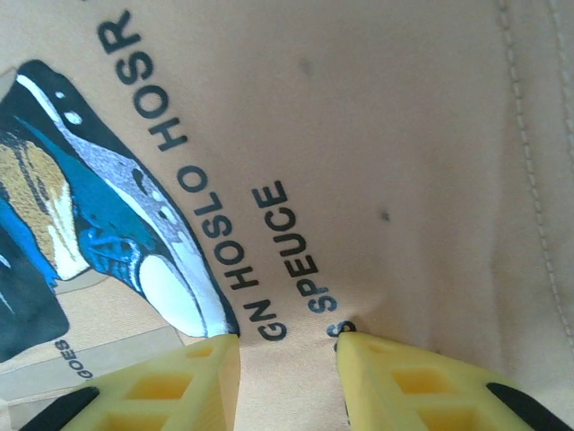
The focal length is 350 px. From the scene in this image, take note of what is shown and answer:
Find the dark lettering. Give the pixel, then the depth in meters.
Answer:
(296, 247), 0.079 meters

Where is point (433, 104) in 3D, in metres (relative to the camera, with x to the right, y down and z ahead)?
(0.027, -0.021, 0.065)

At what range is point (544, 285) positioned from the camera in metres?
0.076

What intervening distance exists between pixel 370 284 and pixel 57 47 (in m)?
0.082

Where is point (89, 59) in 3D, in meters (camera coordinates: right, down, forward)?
(-0.039, -0.031, 0.068)

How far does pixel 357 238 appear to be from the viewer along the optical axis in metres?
0.077

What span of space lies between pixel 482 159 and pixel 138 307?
0.304ft

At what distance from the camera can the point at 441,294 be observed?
8.2cm

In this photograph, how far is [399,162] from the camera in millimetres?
69

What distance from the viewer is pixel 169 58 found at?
6.6cm

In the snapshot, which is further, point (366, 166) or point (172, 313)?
point (172, 313)

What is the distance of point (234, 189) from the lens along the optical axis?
0.248ft

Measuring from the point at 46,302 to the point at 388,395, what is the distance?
3.90 inches

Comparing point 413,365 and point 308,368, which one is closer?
point 413,365

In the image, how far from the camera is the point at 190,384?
0.066m

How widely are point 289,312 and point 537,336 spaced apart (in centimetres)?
5.9

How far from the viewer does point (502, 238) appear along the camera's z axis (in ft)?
0.239
